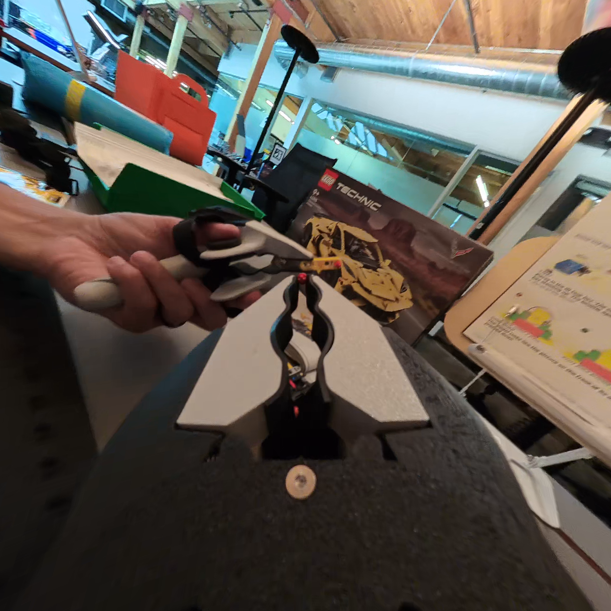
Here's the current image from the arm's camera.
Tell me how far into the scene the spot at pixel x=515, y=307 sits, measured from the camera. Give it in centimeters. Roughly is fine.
About 39 cm

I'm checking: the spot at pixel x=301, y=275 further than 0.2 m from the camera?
No

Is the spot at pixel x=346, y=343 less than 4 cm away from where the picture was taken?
No

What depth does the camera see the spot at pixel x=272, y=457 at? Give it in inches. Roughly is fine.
About 9 in

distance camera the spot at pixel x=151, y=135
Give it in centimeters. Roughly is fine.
About 86 cm

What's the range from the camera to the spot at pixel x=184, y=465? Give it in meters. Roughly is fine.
About 0.06 m

